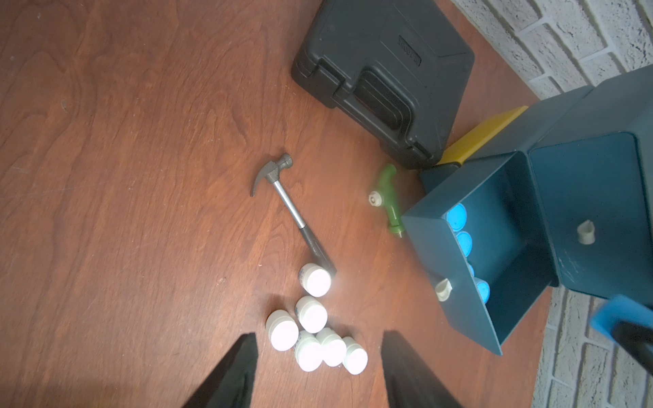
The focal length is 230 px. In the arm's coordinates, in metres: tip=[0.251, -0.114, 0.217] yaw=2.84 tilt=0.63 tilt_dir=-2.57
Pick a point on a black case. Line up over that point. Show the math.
Black case: at (384, 60)
Going straight down, the gripper lands at: (250, 252)
Gap right in the image ≈ 0.151 m
Gap up in the image ≈ 0.222 m
Image right, in the arm's axes = (cos(yaw), sin(yaw)) = (cos(2.84), sin(2.84)) = (-0.955, 0.297)
Image up, in the arm's axes = (-sin(yaw), cos(yaw)) = (-0.297, -0.955)
Move = gap right × image right + gap up × image up = 0.151 × (-0.955, 0.297) + 0.222 × (-0.297, -0.955) = (-0.210, -0.167) m
New position = tip + move = (0.251, -0.114) + (-0.210, -0.167) = (0.041, -0.281) m
Distance to move = √((-0.210)² + (-0.167)²) = 0.268 m
Lined up before moving (within 0.02 m)? 0.268 ≥ 0.02, so no
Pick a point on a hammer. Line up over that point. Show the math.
Hammer: at (273, 167)
Going straight down, the gripper lands at: (250, 252)
Gap right in the image ≈ 0.024 m
Gap up in the image ≈ 0.098 m
Image right, in the arm's axes = (cos(yaw), sin(yaw)) = (cos(2.84), sin(2.84)) = (-0.955, 0.297)
Image up, in the arm's axes = (-sin(yaw), cos(yaw)) = (-0.297, -0.955)
Move = gap right × image right + gap up × image up = 0.024 × (-0.955, 0.297) + 0.098 × (-0.297, -0.955) = (-0.052, -0.086) m
New position = tip + move = (0.251, -0.114) + (-0.052, -0.086) = (0.199, -0.200) m
Distance to move = √((-0.052)² + (-0.086)²) = 0.100 m
Lined up before moving (within 0.02 m)? 0.100 ≥ 0.02, so no
